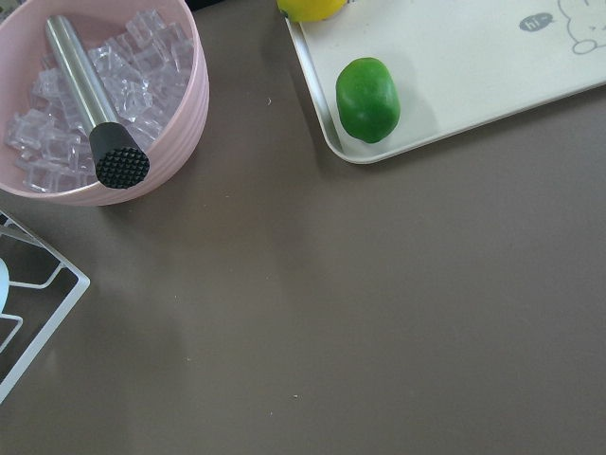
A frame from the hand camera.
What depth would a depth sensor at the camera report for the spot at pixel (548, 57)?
36.6 cm

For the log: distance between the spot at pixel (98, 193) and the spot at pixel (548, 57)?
37.1 cm

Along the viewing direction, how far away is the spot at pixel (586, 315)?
30.6 cm

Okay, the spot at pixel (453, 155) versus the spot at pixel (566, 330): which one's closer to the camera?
the spot at pixel (566, 330)

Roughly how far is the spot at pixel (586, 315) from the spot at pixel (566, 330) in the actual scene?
1.8 cm

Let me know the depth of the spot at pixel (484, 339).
31.4 cm

